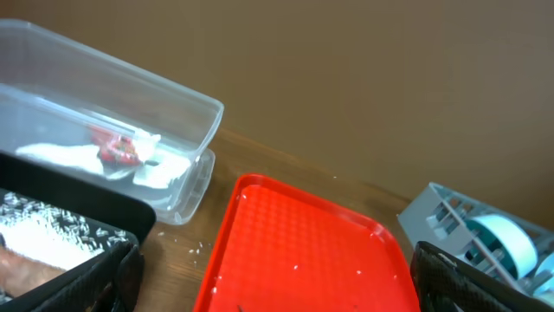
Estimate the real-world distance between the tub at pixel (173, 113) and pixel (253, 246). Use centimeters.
24.8 cm

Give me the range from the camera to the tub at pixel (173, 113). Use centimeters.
45.3 cm

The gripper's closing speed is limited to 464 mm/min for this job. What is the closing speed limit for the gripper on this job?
The closing speed limit is 464 mm/min.

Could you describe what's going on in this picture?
A wooden surface holds several containers, including a clear plastic one with white and red contents, a red tray and a grey rack holding round items. A dark-edged object with a speckled area sits at the left, and black gripper parts show at the lower edges. A plain brown background fills the upper part of the view.

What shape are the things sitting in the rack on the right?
They look round, like discs or plates.

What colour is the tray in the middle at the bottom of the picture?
Bright red or orange-red.

